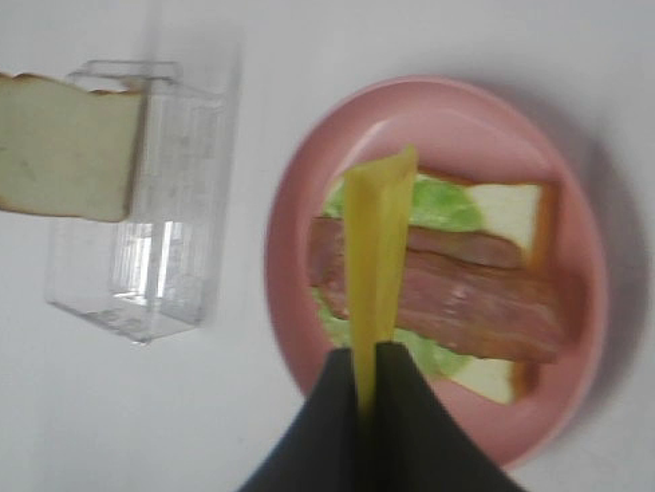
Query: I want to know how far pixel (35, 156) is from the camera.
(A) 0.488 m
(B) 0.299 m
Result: (A)
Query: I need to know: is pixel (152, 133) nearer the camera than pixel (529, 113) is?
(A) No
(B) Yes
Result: (A)
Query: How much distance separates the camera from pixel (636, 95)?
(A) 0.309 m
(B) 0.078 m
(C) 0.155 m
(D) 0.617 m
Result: (A)
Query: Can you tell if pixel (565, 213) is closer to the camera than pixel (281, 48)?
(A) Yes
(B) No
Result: (A)
